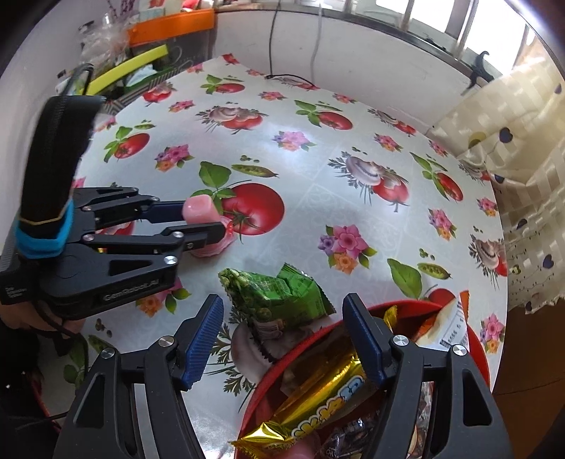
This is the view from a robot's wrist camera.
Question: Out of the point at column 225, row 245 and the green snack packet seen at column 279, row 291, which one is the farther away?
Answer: point at column 225, row 245

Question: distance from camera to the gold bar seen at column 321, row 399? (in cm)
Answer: 9.4

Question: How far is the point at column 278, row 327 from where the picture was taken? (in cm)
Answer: 13.7

